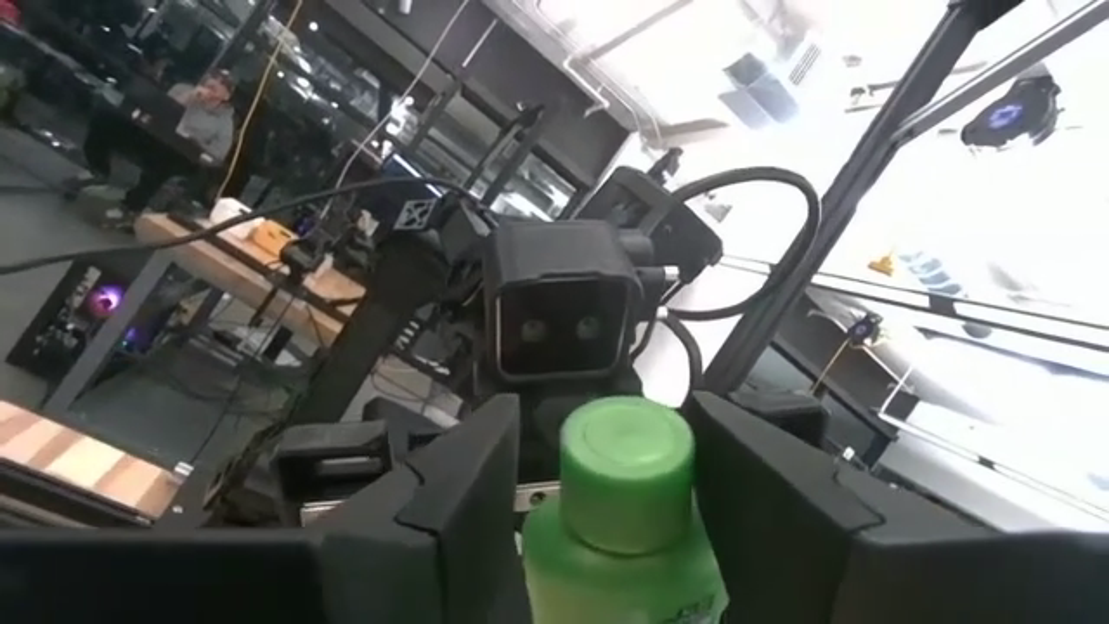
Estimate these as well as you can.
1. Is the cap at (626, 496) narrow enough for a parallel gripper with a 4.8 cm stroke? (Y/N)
Y.
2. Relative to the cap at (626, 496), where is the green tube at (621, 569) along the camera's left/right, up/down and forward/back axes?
Left: 0.0 cm, down: 1.3 cm, forward: 0.5 cm.
